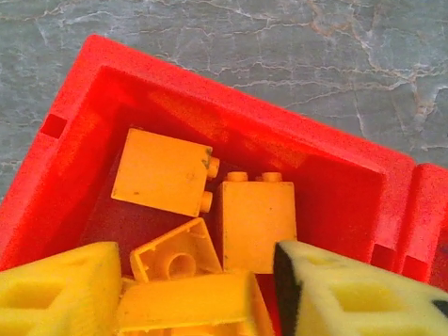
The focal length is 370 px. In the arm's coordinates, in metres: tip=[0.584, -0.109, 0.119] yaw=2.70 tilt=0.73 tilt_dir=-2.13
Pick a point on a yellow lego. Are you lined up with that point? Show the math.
Yellow lego: pixel (185, 302)
Where the gripper would land if lowered straight down: (182, 248)
Gap right in the image: about -0.002 m
Gap up in the image: about -0.011 m
Image right, in the arm's axes = (cos(yaw), sin(yaw)) = (cos(2.70), sin(2.70)) = (-0.904, 0.427)
Image up, in the arm's axes = (-sin(yaw), cos(yaw)) = (-0.427, -0.904)
Move = gap right * image right + gap up * image up = -0.002 * (-0.904, 0.427) + (-0.011) * (-0.427, -0.904) = (0.007, 0.009) m
New position = tip + move = (0.584, -0.109) + (0.007, 0.009) = (0.591, -0.100) m
Distance to move = sqrt(0.007^2 + 0.009^2) = 0.011 m
Lined up (within 0.02 m)? 0.011 < 0.02, so yes
